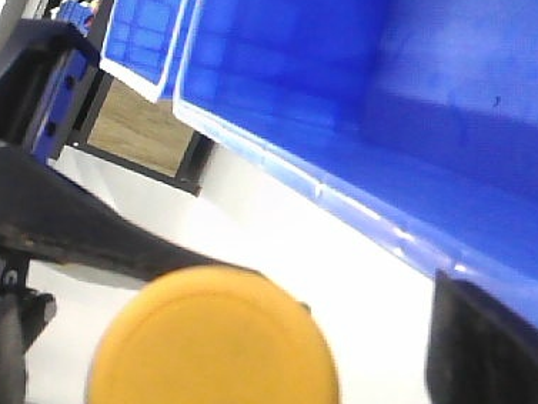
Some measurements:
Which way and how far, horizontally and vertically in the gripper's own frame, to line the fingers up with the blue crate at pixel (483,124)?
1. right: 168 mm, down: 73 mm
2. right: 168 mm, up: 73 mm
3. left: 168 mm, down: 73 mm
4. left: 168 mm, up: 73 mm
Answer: 1. right: 168 mm, down: 73 mm
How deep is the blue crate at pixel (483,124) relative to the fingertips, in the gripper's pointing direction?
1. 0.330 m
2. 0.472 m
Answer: 1. 0.330 m
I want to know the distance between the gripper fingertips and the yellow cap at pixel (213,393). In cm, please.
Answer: 1.2 cm
